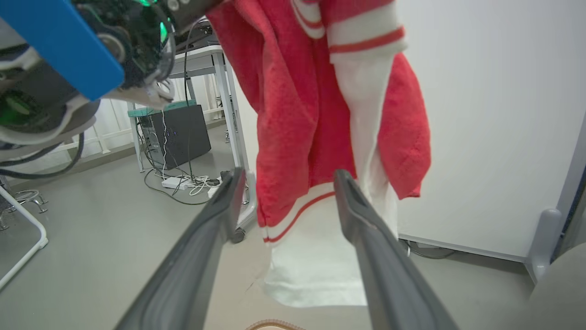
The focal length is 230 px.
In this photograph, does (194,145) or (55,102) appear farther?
(194,145)

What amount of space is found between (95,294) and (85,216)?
2.540ft

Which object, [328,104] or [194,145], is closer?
[328,104]

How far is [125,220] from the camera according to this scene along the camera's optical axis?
1.202m

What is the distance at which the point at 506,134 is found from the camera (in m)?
0.520

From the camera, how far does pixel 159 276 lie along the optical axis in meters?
0.059

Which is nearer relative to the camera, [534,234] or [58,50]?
[58,50]

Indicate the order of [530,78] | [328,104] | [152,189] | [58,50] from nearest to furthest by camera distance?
[58,50] → [328,104] → [530,78] → [152,189]

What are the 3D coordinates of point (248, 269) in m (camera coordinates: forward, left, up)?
(0.786, 0.146, -0.368)

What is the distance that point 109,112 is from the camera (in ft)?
8.153

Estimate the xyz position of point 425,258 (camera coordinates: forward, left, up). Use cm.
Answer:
(74.1, -45.5, -31.7)

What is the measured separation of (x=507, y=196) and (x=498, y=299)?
11.20 inches

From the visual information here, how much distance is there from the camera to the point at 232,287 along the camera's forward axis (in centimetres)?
72.4

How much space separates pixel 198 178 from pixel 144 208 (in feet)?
1.410

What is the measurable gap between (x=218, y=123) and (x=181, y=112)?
6.158 ft

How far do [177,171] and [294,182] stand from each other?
1949 millimetres

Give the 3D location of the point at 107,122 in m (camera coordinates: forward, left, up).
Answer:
(2.508, 2.094, 0.481)

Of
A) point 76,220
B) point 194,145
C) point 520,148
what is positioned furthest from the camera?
point 194,145

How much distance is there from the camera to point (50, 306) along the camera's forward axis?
0.709 metres

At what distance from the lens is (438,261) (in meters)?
0.722

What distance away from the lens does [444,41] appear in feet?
1.684

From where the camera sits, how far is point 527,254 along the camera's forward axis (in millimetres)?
590

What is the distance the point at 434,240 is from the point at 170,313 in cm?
84.5
